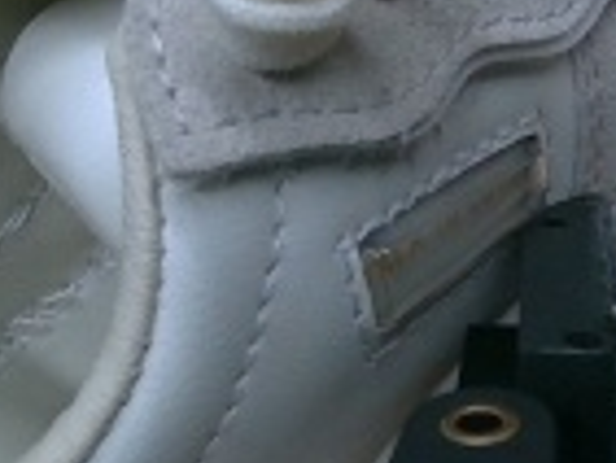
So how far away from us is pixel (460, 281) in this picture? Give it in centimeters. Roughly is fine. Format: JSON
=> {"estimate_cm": 9}
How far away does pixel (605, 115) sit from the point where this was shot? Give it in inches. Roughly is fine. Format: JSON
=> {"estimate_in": 4}
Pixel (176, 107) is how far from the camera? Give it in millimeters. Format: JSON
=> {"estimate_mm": 73}
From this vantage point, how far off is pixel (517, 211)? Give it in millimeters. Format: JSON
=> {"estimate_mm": 89}
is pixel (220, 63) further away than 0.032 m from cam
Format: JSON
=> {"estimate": true}
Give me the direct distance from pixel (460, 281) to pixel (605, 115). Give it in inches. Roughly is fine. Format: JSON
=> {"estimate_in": 1}
